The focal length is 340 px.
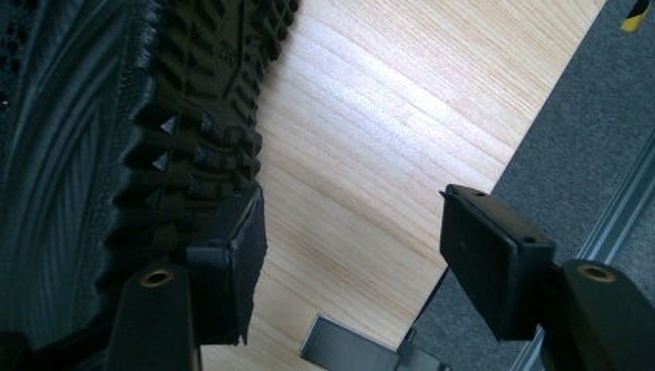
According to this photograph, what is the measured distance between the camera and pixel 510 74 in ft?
0.597

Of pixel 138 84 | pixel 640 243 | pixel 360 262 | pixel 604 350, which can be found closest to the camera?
pixel 604 350

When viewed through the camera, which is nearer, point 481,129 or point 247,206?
point 247,206

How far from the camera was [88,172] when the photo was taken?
7.6cm

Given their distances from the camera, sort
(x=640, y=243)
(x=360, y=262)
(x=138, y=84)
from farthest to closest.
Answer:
(x=640, y=243), (x=360, y=262), (x=138, y=84)

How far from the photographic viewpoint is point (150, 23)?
0.081m

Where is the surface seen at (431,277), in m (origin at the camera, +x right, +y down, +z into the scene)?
(0.053, 0.046, 0.169)

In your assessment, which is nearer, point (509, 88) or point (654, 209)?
point (509, 88)

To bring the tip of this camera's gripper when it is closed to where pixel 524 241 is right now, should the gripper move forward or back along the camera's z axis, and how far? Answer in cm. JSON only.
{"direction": "back", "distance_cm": 4.4}

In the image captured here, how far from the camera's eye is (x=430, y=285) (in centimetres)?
16.9

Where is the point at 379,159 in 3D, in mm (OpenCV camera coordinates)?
(27, -13, 172)

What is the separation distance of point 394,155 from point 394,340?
92 mm

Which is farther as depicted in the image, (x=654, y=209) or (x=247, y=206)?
(x=654, y=209)

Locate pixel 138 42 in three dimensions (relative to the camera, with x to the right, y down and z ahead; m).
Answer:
(-0.045, -0.034, 0.080)

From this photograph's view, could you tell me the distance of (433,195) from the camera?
173mm

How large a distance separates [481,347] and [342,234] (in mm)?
849

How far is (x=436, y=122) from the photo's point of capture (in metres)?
0.176

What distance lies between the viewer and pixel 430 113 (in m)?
0.176

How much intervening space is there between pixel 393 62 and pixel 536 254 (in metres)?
0.135

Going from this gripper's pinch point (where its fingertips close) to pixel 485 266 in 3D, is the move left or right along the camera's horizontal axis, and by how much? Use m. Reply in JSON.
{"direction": "right", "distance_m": 0.028}

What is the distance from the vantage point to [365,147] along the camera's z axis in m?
0.171

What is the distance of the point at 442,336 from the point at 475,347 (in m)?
0.087

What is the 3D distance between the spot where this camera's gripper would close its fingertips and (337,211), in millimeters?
56

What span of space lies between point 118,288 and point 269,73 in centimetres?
12.7

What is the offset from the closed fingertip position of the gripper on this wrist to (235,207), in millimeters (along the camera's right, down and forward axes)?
(-31, -1, -29)

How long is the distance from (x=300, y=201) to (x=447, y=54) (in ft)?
0.364

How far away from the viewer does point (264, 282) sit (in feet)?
0.531
